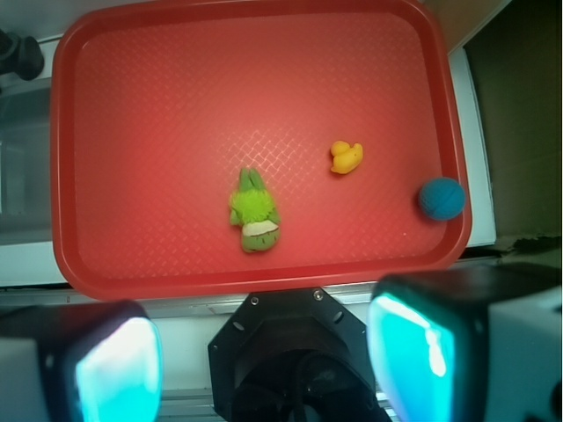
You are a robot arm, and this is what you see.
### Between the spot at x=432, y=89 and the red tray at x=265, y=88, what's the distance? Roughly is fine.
roughly 18 centimeters

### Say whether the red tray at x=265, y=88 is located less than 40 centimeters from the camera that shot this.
yes

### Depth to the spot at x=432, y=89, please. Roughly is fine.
roughly 30 centimeters

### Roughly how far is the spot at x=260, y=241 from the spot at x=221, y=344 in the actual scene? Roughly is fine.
roughly 10 centimeters

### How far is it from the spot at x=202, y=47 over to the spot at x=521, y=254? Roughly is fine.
roughly 39 centimeters

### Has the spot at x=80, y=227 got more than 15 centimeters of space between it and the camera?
yes

